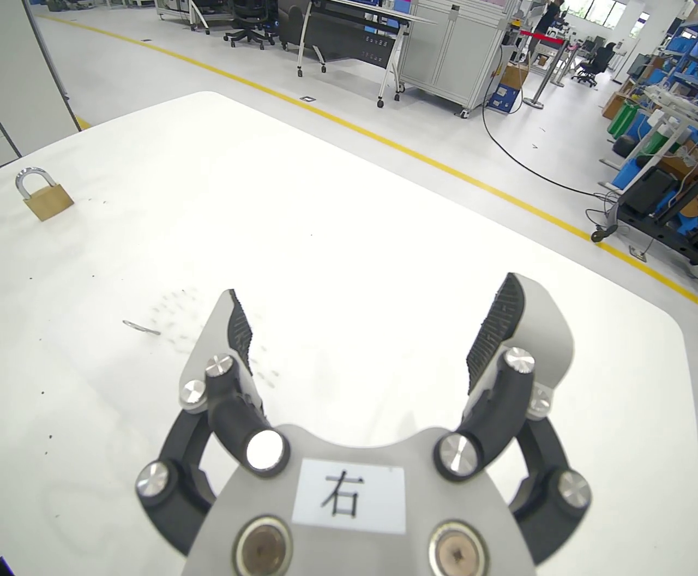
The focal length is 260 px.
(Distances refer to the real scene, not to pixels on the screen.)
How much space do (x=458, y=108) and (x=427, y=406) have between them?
3391 millimetres

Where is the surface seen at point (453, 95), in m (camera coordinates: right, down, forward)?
(1.041, -1.863, 2.731)

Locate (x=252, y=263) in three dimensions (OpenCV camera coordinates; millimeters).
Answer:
(-119, -9, 302)

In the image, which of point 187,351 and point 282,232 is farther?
point 282,232

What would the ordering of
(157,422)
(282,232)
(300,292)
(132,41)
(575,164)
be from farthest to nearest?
1. (132,41)
2. (575,164)
3. (282,232)
4. (300,292)
5. (157,422)

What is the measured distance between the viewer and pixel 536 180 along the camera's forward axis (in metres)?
2.069

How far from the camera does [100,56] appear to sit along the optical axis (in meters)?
2.557

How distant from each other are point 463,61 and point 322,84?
143.0 cm

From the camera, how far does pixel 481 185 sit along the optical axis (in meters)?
1.895

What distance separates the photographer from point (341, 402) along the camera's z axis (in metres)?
0.226

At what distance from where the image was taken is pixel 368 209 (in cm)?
39.4

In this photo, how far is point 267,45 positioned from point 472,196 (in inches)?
144.39

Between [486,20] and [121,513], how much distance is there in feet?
11.394

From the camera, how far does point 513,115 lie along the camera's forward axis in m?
3.056

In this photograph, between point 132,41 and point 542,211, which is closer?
point 542,211

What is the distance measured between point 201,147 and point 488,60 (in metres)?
3.069

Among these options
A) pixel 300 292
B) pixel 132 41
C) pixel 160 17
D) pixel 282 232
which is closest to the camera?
pixel 300 292

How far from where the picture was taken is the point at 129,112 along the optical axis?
6.084 feet

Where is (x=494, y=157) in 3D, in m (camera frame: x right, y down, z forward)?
(1.181, -0.960, 2.202)

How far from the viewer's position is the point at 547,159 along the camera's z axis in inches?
94.04

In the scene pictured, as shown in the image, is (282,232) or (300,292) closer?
(300,292)

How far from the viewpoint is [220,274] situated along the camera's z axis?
28.6 centimetres

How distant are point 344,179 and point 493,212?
157.9 cm
